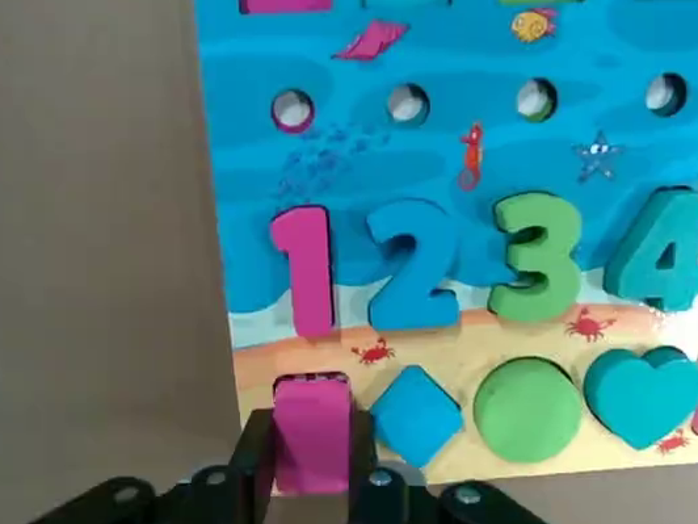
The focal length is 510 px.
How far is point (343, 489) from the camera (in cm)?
15.4
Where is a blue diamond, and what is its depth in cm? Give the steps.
Position in the image: (416, 413)
Endpoints: (384, 388), (444, 446)
Apparent span = sqrt((444 - 384)**2 + (446 - 388)**2) = 83 px
Physical span ~ 2.8 cm
Distance = focal length * physical span / apparent span = 510 * 2.8 / 83 = 17.2 cm
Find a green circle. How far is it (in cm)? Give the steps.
Position in the image: (525, 407)
Endpoints: (489, 448), (565, 372)
Apparent span = sqrt((565 - 489)**2 + (448 - 372)**2) = 107 px
Physical span ~ 3.5 cm
Distance = focal length * physical span / apparent span = 510 * 3.5 / 107 = 16.7 cm
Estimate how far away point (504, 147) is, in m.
0.148
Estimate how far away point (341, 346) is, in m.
0.161
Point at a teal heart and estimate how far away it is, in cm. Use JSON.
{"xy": [640, 395], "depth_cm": 16.6}
